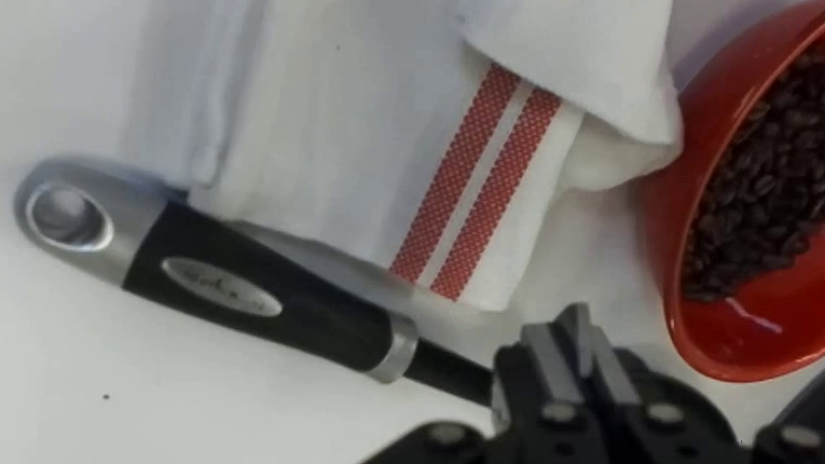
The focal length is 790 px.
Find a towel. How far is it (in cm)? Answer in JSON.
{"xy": [431, 84], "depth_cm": 23.4}
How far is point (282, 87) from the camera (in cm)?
22.2
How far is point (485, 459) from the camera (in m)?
0.119
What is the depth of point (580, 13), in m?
0.214
